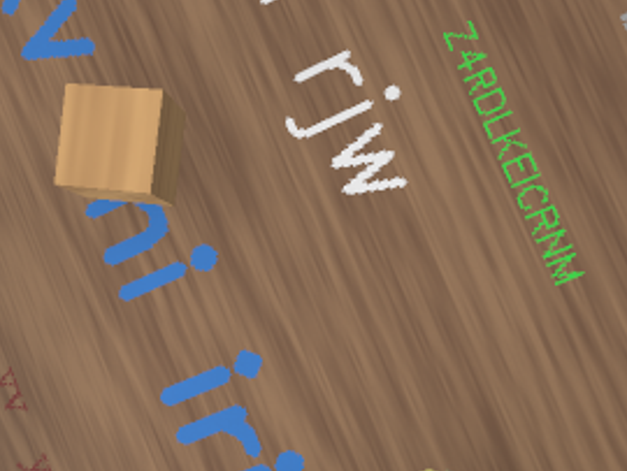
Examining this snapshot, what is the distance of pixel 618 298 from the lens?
192mm

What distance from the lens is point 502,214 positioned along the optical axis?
0.20m

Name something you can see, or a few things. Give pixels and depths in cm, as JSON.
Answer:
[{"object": "block", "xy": [119, 145], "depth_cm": 18.3}]

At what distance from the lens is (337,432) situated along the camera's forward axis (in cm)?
19.4

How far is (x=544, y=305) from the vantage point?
19.3 cm

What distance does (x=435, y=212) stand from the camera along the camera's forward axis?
0.20m

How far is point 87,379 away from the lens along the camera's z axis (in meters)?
0.20
